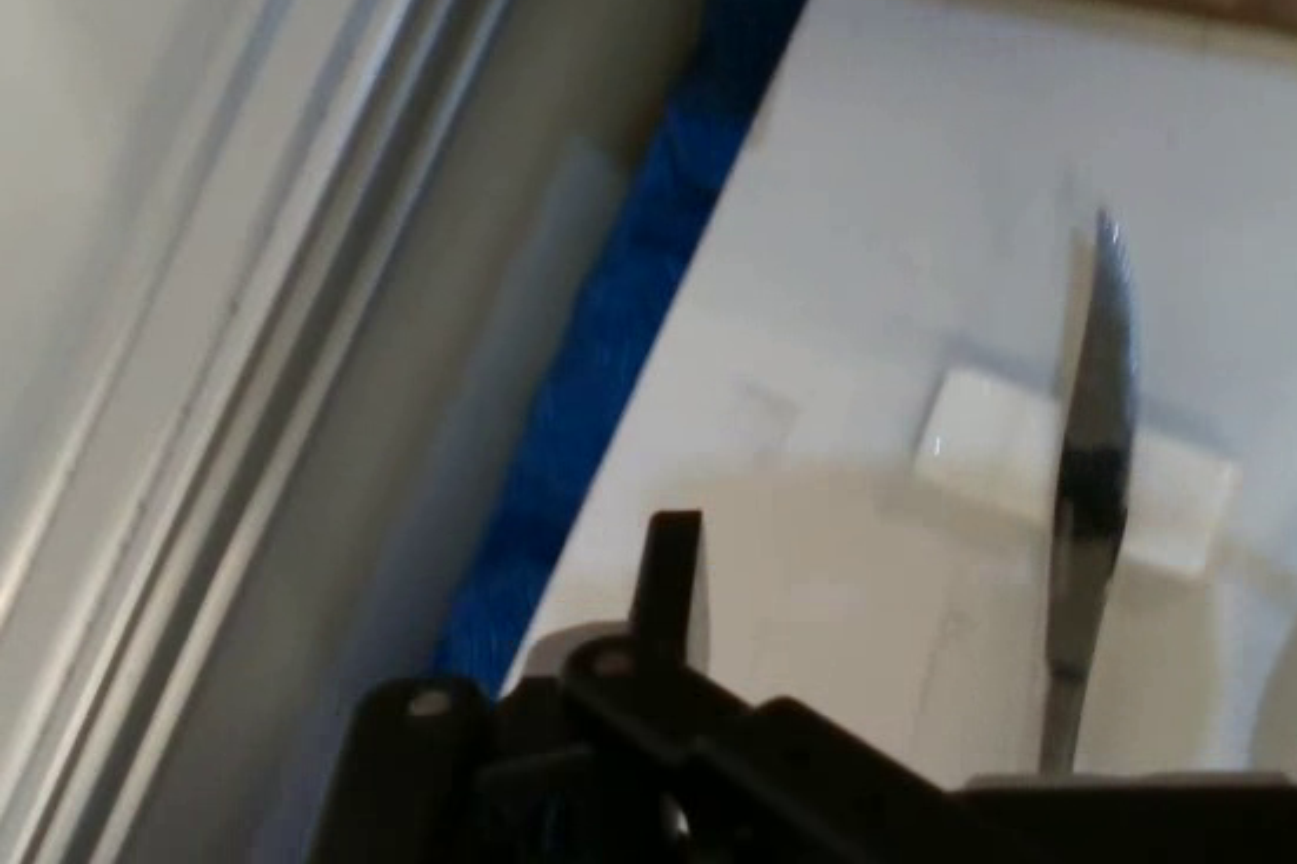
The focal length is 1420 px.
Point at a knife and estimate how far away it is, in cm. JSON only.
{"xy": [1091, 441], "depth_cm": 35.6}
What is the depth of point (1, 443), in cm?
44.1
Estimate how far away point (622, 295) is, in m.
0.606
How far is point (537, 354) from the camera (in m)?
0.658
